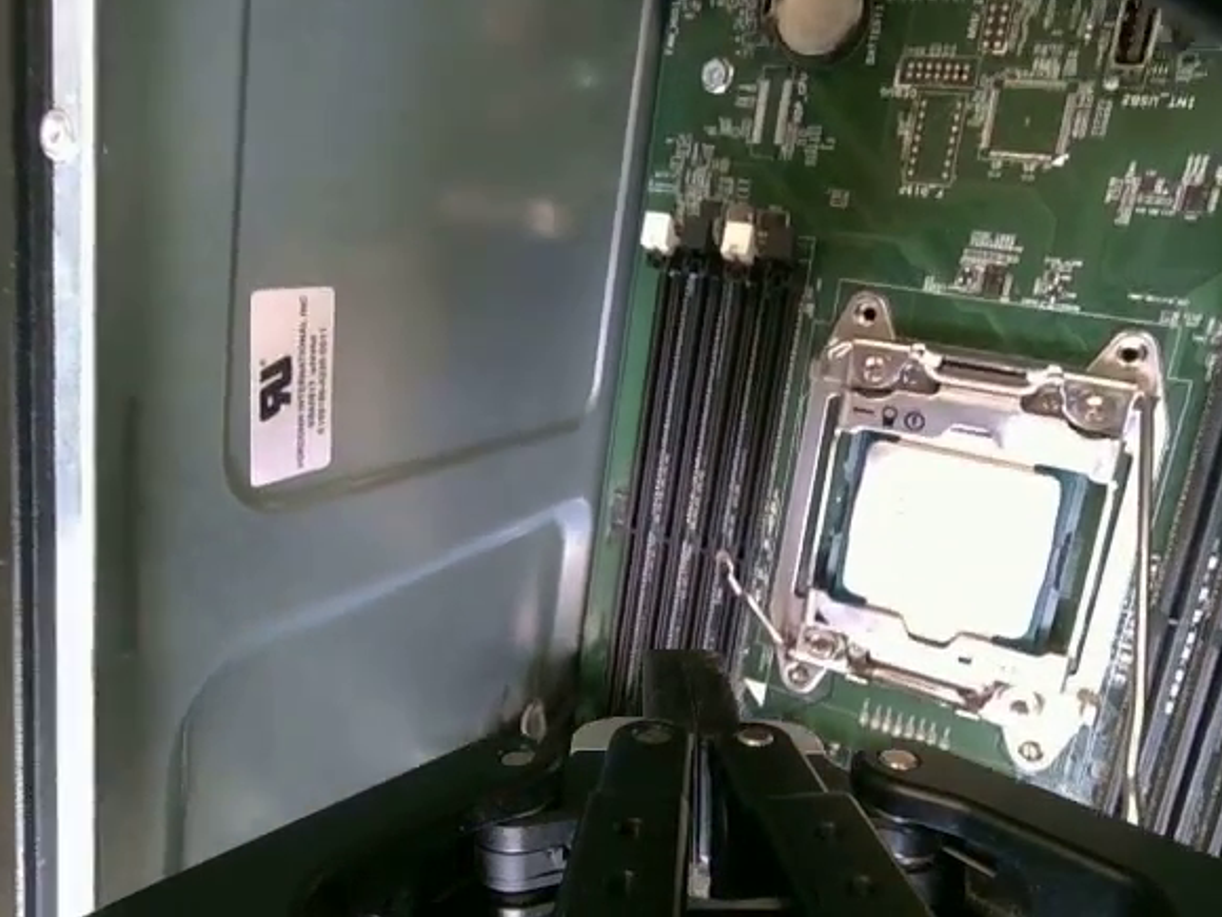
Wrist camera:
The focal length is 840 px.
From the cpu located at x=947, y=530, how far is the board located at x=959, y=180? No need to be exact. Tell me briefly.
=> ~8cm
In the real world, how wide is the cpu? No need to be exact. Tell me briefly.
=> Probably around 4cm.
